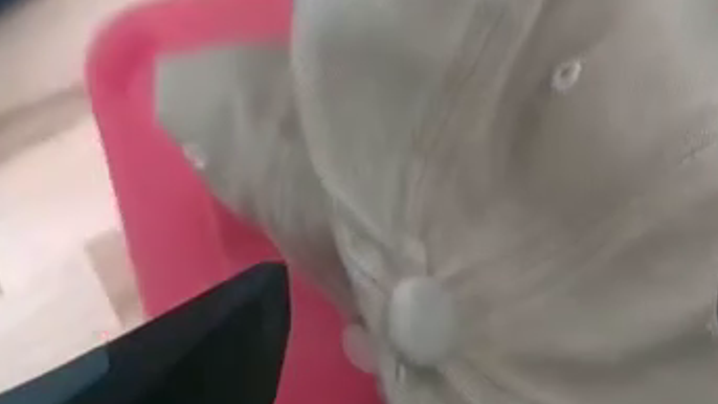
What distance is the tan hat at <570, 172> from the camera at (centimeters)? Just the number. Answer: 14.8
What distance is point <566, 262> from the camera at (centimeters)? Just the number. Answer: 14.5
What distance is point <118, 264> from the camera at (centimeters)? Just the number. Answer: 24.9
